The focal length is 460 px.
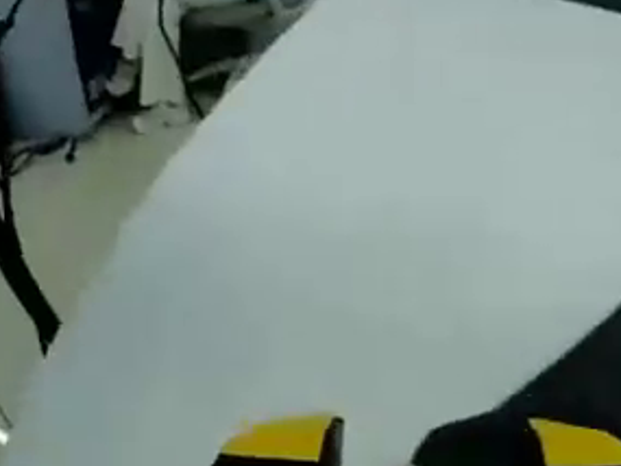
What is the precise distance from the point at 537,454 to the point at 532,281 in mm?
161

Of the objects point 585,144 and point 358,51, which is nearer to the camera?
point 585,144

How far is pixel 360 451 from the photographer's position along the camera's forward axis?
16.8 centimetres

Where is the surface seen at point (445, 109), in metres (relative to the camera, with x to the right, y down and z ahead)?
(0.113, -0.106, 0.373)

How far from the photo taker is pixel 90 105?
181.8 centimetres

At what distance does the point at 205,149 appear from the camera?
335 millimetres

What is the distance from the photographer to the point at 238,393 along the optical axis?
0.19m

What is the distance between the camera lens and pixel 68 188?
1689 millimetres

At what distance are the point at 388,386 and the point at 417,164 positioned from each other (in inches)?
6.81

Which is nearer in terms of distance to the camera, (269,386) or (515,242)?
(269,386)

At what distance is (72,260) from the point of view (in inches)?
55.53

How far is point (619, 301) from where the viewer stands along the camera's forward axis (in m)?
0.21

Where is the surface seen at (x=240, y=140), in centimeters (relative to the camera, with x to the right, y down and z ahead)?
(-5.4, -6.8, 34.2)

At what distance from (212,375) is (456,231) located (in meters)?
0.16

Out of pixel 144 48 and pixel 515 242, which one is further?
pixel 144 48

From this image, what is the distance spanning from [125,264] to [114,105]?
6.676 ft

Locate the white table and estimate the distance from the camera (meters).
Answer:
[445,133], 0.344 meters

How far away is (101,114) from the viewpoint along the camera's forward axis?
1903mm
